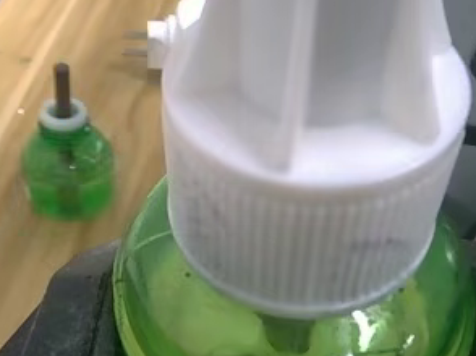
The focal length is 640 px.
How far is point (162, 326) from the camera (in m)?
0.068
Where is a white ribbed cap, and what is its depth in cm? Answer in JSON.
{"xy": [316, 125], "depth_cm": 5.6}
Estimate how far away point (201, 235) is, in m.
0.061
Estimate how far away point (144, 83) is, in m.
0.391
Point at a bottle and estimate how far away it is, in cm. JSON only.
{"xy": [68, 157], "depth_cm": 29.2}
